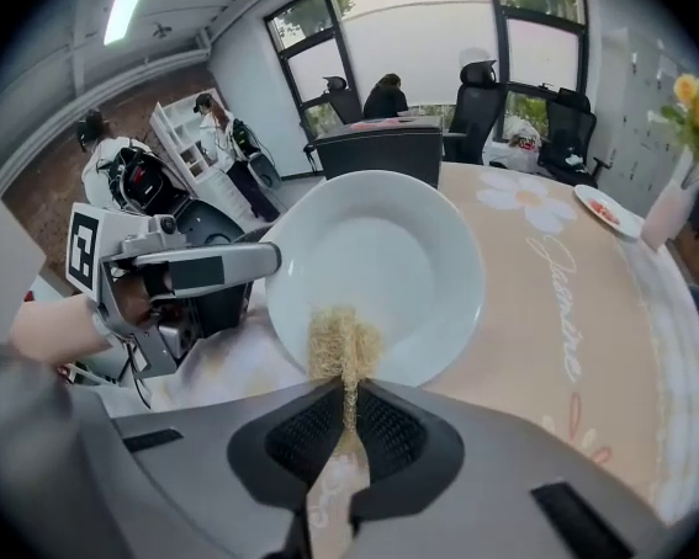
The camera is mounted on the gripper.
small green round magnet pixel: no small green round magnet visible
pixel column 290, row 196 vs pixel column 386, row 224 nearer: pixel column 386, row 224
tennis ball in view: no
